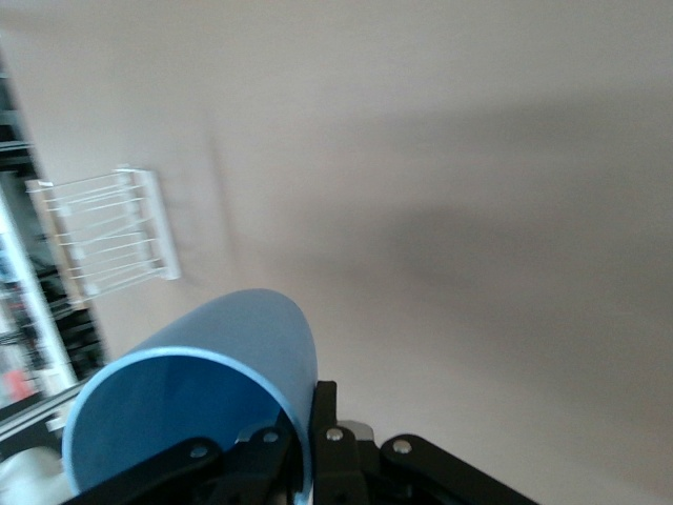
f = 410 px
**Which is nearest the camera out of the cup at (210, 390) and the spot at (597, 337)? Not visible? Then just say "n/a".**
cup at (210, 390)

